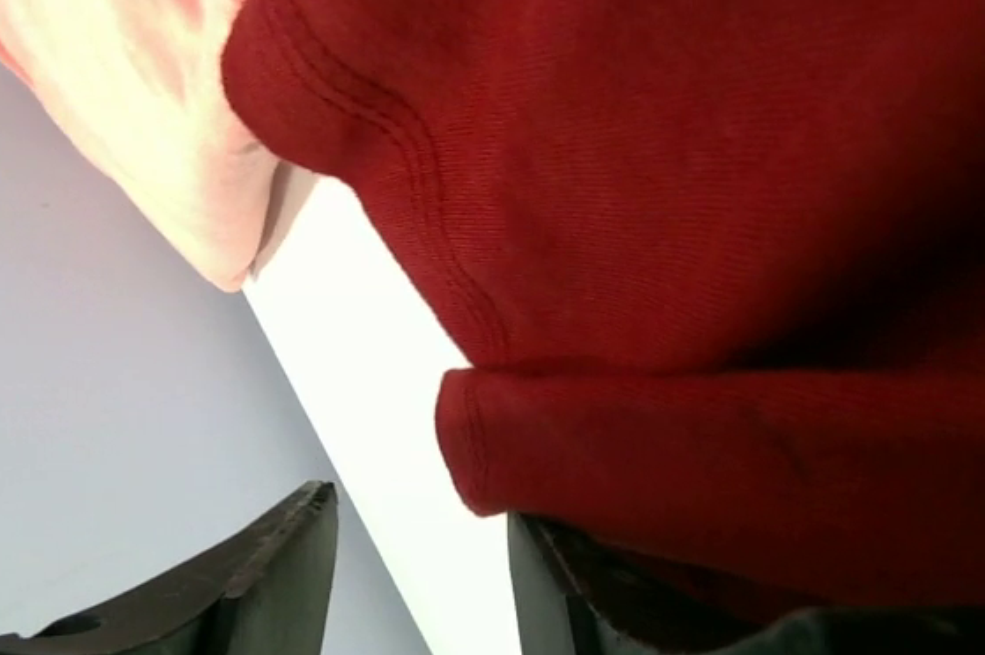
TCP to the pink cloth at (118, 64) along tool axis:
2.9 inches
lateral gap from the jaws to the pink cloth:
2.6 inches left
fingertips to the dark red t-shirt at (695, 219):
3.6 inches
